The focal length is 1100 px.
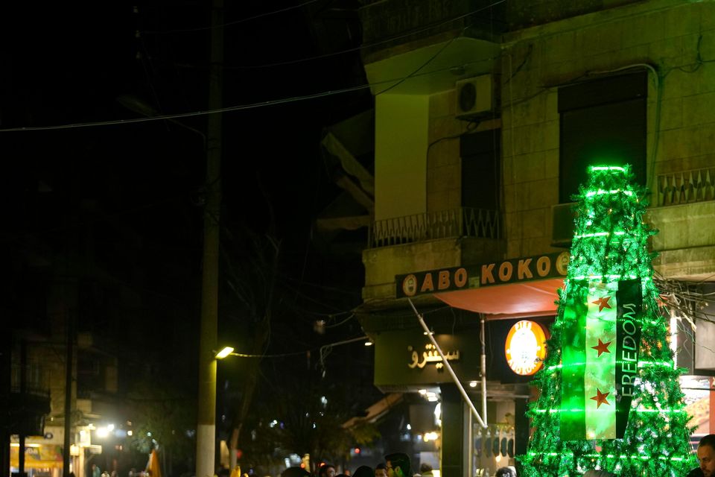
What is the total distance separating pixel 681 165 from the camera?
53.8ft

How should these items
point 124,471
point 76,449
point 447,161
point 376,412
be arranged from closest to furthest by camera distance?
point 447,161
point 376,412
point 76,449
point 124,471

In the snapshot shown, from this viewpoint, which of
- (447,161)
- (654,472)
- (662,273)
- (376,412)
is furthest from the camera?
(376,412)

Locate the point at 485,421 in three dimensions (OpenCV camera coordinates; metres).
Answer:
(2.13, 3.05, 18.30)

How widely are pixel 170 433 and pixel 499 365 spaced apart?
36826mm

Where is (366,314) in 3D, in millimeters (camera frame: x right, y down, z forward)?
(172, 1529, 21969)

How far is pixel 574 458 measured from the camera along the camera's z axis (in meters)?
11.8

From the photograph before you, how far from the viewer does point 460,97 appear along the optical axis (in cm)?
1989

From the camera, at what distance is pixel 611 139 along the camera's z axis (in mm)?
17562

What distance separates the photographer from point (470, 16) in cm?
1884

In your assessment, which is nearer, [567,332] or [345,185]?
[567,332]

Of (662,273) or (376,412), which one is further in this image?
(376,412)

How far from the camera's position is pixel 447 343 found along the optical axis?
66.4 ft

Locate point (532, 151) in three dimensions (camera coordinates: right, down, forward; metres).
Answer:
(2.99, -1.48, 18.67)

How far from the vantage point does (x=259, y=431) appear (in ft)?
148

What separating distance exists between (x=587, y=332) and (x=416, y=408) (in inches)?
542

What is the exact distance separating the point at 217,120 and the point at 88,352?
1402 inches

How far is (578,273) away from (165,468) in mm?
49227

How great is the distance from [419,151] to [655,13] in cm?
552

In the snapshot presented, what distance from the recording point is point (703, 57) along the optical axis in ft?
53.6

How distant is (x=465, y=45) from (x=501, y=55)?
714 millimetres

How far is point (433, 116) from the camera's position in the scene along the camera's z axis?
824 inches
